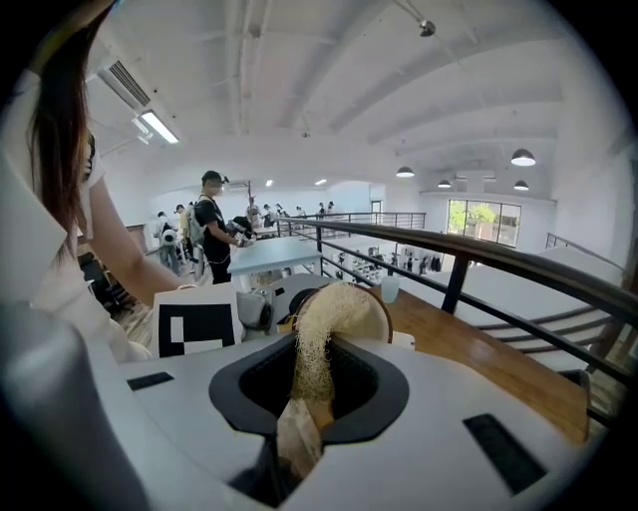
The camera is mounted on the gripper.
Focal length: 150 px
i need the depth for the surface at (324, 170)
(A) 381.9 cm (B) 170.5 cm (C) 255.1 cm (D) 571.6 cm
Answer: (A) 381.9 cm
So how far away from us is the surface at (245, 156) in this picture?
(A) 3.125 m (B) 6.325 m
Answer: (A) 3.125 m
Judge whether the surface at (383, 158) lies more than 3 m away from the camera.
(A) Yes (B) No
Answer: (A) Yes
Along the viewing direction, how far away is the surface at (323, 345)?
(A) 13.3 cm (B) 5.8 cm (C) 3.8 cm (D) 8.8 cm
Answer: (D) 8.8 cm
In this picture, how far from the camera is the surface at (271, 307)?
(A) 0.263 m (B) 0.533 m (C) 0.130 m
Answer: (C) 0.130 m
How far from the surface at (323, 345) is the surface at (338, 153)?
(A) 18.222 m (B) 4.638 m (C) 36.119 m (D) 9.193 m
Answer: (B) 4.638 m
